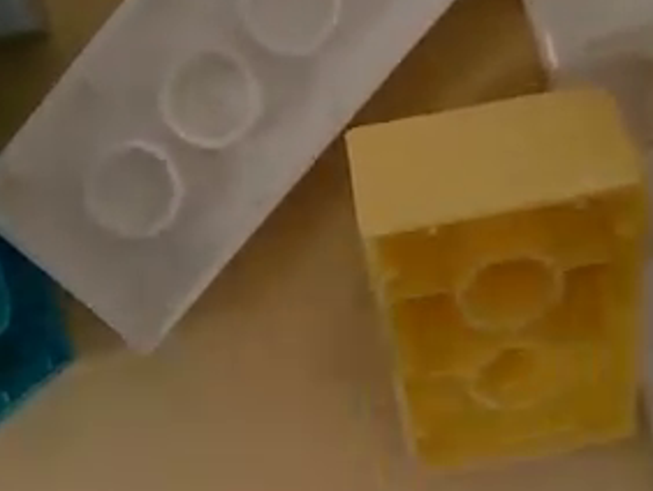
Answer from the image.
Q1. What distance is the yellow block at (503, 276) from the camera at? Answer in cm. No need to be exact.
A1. 11 centimetres

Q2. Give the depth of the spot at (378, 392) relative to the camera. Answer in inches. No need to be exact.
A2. 5 inches

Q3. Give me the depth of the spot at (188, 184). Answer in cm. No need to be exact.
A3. 12 centimetres

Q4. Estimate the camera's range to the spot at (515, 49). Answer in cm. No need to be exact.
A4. 13 centimetres

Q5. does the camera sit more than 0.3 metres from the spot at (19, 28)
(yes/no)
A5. no

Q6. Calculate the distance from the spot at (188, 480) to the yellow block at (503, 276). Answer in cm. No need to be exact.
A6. 6 centimetres

